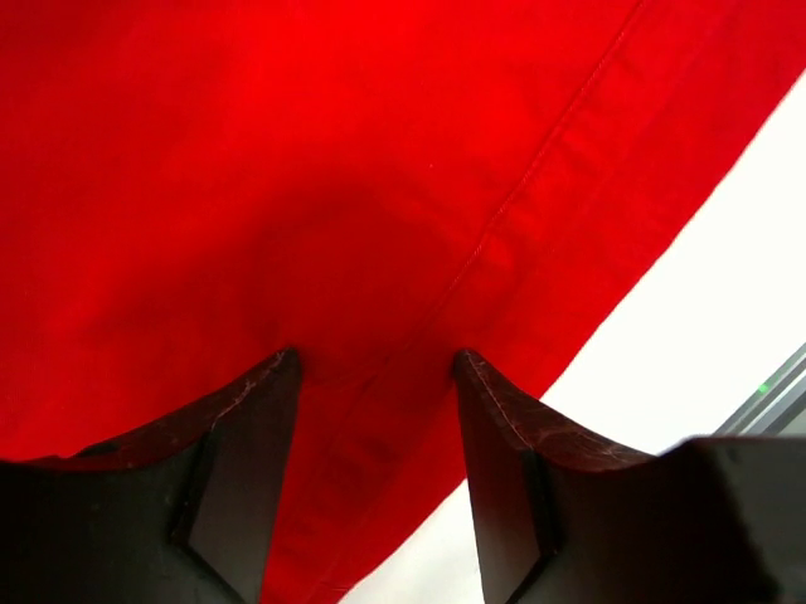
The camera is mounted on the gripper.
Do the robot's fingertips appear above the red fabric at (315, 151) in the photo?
no
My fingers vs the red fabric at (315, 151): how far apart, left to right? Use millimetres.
left by 15mm
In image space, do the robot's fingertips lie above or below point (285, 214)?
below
